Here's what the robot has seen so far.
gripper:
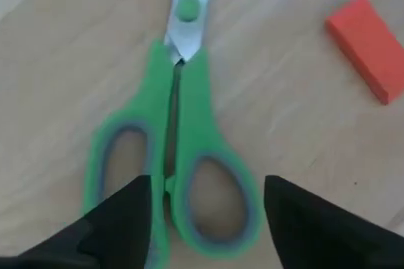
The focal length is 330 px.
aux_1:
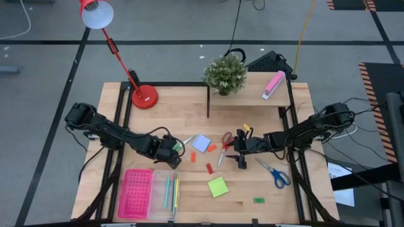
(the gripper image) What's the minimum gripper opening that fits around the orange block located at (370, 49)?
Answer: 2.2 centimetres, roughly.
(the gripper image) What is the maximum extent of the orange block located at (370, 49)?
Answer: 4.8 centimetres, roughly.
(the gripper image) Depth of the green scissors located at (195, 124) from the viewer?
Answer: About 13.4 centimetres from the camera.
